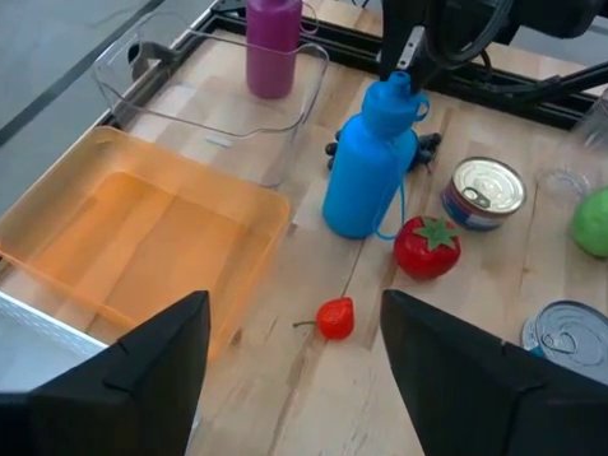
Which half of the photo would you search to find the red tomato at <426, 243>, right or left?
right
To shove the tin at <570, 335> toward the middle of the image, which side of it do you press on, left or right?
right
